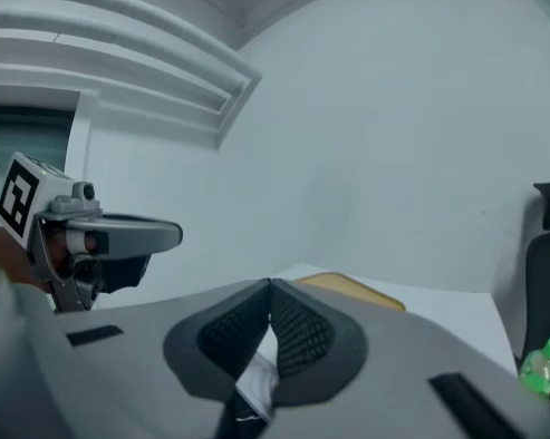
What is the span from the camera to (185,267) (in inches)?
43.06

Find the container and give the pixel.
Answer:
(355, 293)

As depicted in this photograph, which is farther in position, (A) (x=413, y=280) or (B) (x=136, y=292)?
(B) (x=136, y=292)

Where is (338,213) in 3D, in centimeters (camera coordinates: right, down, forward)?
(28.9, -2.4, 74.3)

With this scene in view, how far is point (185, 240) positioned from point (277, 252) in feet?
2.093

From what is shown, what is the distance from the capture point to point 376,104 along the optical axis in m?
0.557

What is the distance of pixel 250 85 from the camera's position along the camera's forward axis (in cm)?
96.0

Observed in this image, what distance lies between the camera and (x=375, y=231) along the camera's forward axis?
65.1 centimetres

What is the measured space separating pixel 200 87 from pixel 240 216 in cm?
100.3

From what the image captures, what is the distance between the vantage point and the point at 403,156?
0.540m

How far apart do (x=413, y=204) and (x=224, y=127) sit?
1.296 metres

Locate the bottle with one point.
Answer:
[543,364]

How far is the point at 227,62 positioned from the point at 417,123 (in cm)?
106.0

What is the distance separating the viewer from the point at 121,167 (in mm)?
750

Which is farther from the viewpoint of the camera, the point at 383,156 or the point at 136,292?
the point at 136,292

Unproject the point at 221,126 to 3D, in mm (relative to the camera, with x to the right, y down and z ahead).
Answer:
(-433, -740, 1182)

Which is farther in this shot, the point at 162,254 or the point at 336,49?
the point at 162,254

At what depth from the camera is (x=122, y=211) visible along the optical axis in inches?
30.77

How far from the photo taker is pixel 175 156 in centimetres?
100.2
